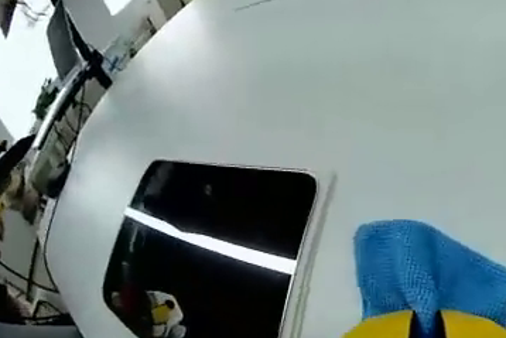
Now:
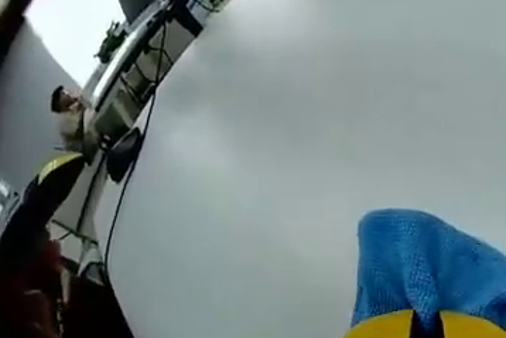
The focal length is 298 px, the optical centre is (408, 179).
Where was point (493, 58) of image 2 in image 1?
[219, 72]
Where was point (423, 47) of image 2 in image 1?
[195, 76]
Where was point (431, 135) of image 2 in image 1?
[177, 119]
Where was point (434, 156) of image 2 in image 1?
[174, 128]
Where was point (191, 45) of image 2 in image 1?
[105, 95]
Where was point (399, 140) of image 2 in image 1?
[166, 125]
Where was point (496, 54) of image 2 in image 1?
[221, 69]
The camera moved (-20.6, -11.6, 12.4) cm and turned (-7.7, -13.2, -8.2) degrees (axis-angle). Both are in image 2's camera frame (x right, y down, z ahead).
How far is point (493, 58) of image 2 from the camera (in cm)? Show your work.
In image 1: (219, 72)
Lens distortion: too large to triangulate
Depth by eye ≈ 20.2 cm
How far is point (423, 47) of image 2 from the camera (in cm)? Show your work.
In image 1: (195, 76)
Lens distortion: too large to triangulate
Depth by eye ≈ 22.7 cm
